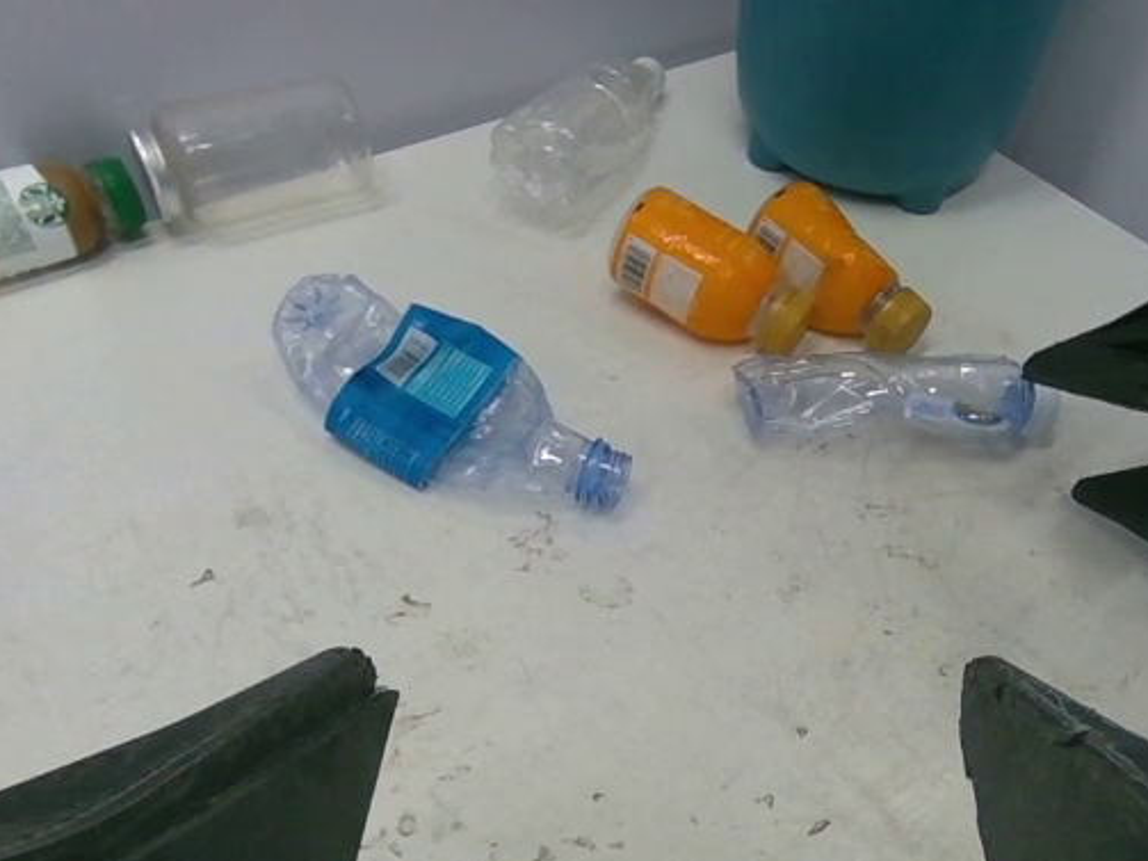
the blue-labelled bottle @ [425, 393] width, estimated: 3.5 in.
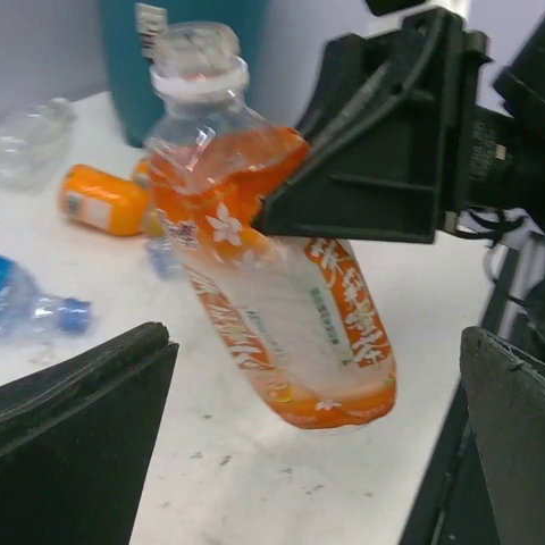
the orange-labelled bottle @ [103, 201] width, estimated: 2.4 in.
